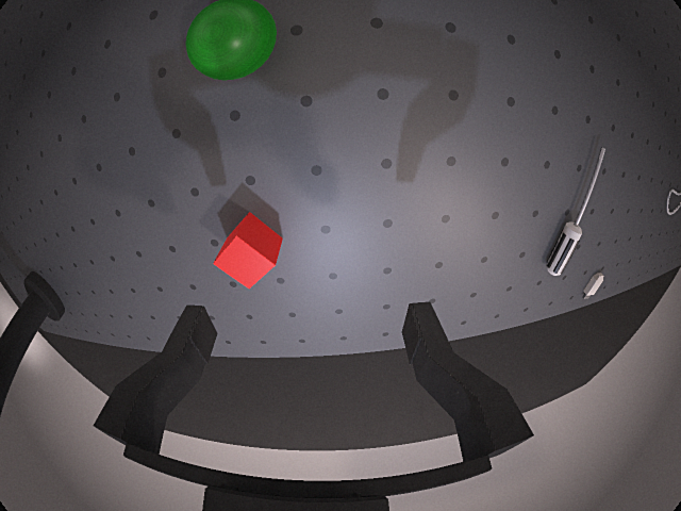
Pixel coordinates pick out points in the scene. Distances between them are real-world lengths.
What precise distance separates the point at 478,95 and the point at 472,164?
0.148 ft

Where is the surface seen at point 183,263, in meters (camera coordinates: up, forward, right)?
(-0.007, 0.188, -0.129)

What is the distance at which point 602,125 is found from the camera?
0.11 m

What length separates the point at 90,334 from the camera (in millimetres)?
272

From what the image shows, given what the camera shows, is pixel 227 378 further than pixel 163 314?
Yes

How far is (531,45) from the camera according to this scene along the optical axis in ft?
0.30

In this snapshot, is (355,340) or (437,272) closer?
(437,272)

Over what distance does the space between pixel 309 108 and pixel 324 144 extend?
23mm

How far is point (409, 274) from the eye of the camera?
0.20 m

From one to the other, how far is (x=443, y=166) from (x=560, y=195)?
116 mm

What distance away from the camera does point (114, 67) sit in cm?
9.1

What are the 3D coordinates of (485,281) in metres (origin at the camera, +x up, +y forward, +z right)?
(-0.023, 0.209, 0.131)

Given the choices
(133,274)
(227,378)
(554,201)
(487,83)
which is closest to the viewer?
(487,83)

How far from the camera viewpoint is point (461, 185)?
0.15m

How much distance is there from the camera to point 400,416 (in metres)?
2.34

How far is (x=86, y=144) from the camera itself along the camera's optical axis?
118 millimetres

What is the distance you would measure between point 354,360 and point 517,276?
147.1 centimetres

